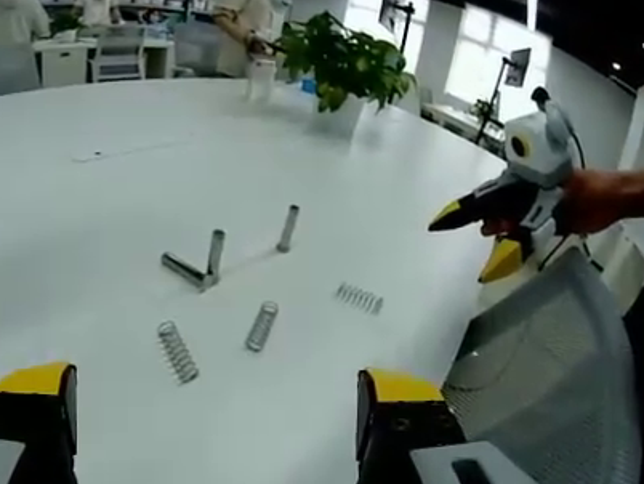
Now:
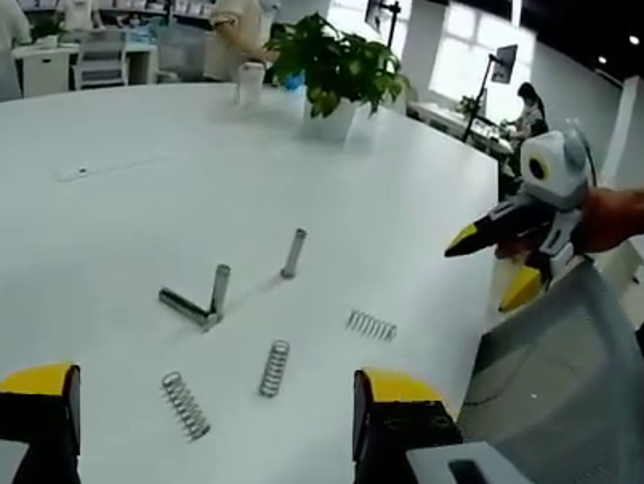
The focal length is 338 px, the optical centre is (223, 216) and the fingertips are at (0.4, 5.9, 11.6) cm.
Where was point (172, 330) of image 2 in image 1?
[170, 290]
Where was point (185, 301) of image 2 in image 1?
[184, 264]
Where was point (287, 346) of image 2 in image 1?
[276, 308]
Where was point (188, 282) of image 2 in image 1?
[187, 249]
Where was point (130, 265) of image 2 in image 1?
[136, 234]
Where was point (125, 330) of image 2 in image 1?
[126, 292]
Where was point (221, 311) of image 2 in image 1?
[217, 274]
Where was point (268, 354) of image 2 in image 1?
[257, 314]
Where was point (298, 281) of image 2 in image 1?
[292, 254]
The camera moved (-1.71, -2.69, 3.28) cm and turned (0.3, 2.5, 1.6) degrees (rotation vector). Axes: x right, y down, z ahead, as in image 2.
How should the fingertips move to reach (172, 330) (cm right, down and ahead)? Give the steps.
Same point in image 1: (170, 290)
Lens distortion: too large to triangulate
Depth by eye ≈ 28.1 cm
Right of the camera ≈ -4.5 cm
Down from the camera ≈ 10.0 cm
Offset = (right, down, depth) - fingertips = (-4.5, 10.0, 28.1) - (0.4, 5.9, 11.6) = (-4.9, 4.1, 16.5) cm
Would closing now pinch that exact spot? no
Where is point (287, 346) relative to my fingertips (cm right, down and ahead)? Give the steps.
Same point in image 1: (276, 308)
Lens distortion: too large to triangulate
Depth by eye ≈ 27.4 cm
Right of the camera ≈ 5.6 cm
Down from the camera ≈ 11.3 cm
Offset = (right, down, depth) - fingertips = (5.6, 11.3, 27.4) - (0.4, 5.9, 11.6) = (5.2, 5.4, 15.8) cm
Would closing now pinch that exact spot? no
